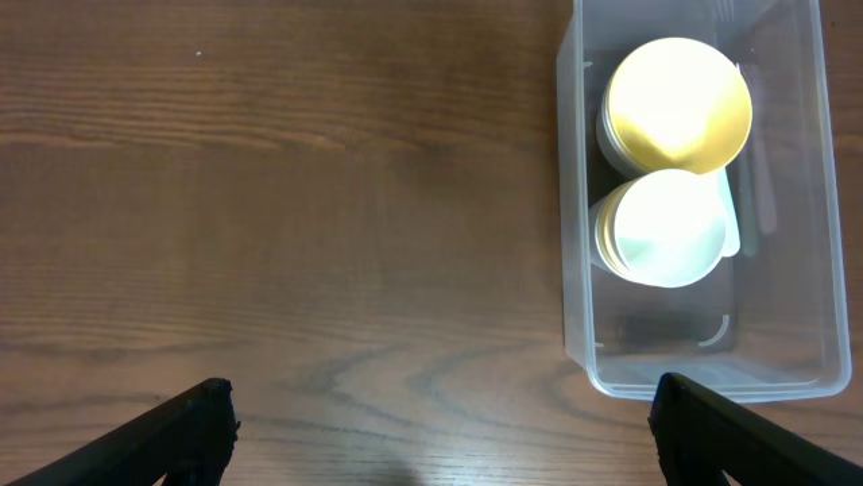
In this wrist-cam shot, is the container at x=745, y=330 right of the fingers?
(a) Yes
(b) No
(a) Yes

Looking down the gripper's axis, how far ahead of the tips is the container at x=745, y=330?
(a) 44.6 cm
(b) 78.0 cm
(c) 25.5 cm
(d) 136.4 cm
(c) 25.5 cm

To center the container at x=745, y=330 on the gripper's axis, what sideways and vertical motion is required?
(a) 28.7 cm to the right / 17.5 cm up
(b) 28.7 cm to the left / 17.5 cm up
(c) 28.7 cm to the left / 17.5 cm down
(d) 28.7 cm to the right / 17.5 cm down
(d) 28.7 cm to the right / 17.5 cm down

